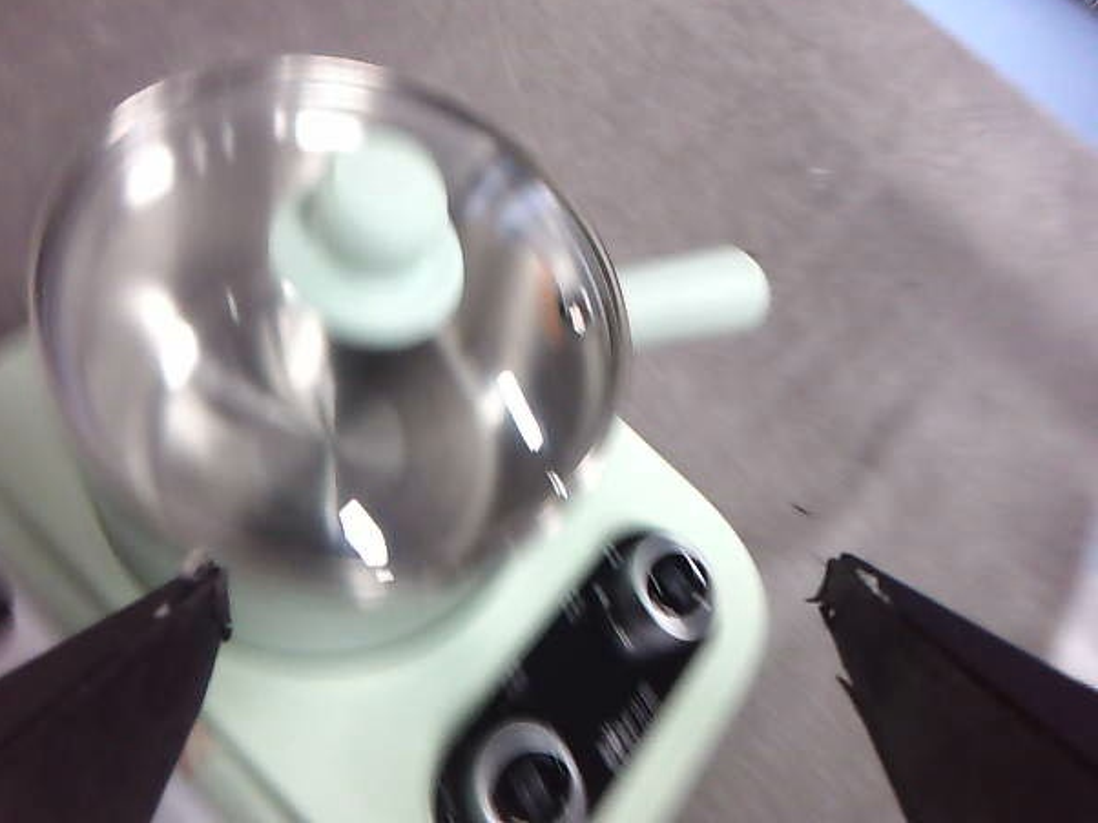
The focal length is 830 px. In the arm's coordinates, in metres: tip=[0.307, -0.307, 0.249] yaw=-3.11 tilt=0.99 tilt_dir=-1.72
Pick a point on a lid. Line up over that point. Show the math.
Lid: pixel (371, 239)
Going straight down, the gripper lands at: (398, 778)
Offset right in the image ≈ -0.031 m
Offset up in the image ≈ 0.092 m
Image right, in the arm's axes = (cos(yaw), sin(yaw)) = (cos(-3.11), sin(-3.11)) = (-1.000, -0.032)
Image up, in the arm's axes = (-sin(yaw), cos(yaw)) = (0.032, -1.000)
Move = offset right · image right + offset up · image up = -0.031 · (-1.000, -0.032) + 0.092 · (0.032, -1.000) = (0.034, -0.091) m
Goal = tip + move = (0.307, -0.307) + (0.034, -0.091) = (0.341, -0.398) m
Length of the move = √(0.034² + (-0.091)²) = 0.097 m
Lined up before the move (within 0.02 m)? 0.097 ≥ 0.02, so no
